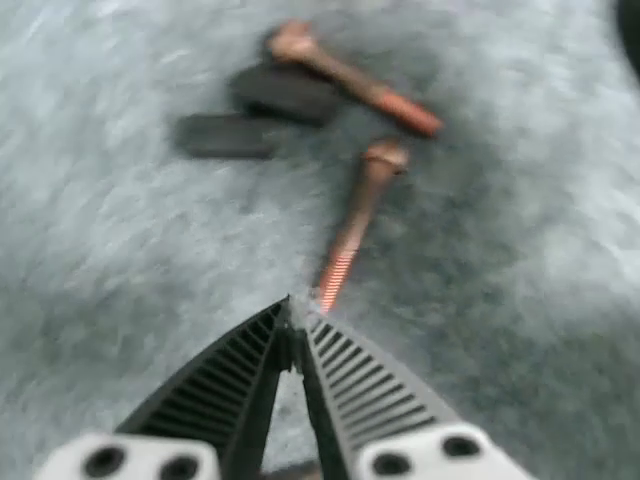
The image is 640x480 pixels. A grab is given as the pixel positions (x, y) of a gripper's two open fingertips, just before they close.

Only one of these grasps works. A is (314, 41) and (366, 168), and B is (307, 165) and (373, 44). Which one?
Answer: B

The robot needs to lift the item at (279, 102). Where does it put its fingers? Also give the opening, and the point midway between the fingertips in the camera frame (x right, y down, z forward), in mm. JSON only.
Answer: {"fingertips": [[253, 39], [349, 132]], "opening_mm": 54, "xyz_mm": [-8, -63, 185]}

